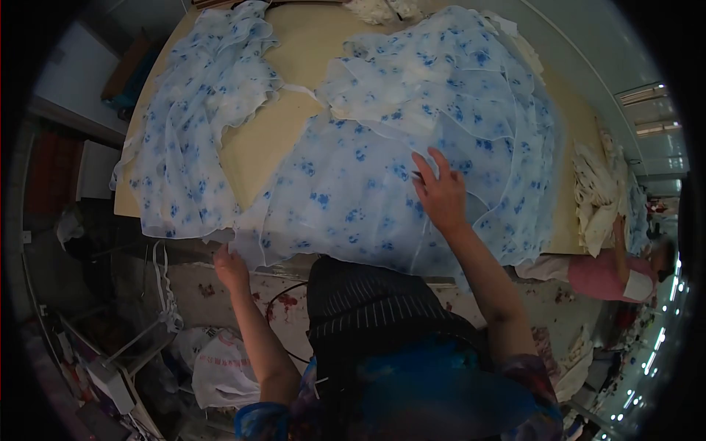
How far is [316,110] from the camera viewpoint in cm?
56.7

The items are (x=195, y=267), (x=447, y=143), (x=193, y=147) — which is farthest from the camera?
(x=195, y=267)

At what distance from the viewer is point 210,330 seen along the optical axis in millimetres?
1167

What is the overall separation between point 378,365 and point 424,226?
357mm

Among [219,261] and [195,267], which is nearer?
[219,261]

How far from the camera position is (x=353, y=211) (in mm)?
498

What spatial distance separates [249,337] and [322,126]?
1.708 feet

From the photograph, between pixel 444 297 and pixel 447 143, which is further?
pixel 444 297

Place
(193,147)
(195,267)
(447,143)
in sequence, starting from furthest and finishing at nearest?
(195,267), (193,147), (447,143)

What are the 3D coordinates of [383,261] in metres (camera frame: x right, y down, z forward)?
(0.092, 0.089, 0.622)

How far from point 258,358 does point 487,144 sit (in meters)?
0.67

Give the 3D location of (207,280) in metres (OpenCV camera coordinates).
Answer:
(-0.917, 0.330, 1.204)

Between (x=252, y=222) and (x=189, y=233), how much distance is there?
0.20 meters

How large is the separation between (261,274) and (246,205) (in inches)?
33.20

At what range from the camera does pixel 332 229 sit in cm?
51.5

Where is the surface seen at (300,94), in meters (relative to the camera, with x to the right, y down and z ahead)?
(-0.147, -0.394, 0.566)

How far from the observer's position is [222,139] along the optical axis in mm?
530

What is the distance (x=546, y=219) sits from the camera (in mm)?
578

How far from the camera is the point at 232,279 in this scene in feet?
1.38

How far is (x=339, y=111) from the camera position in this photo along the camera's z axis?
1.674ft

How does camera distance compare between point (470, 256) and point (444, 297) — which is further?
point (444, 297)

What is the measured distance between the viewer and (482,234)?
1.622 feet

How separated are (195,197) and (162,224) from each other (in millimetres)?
155
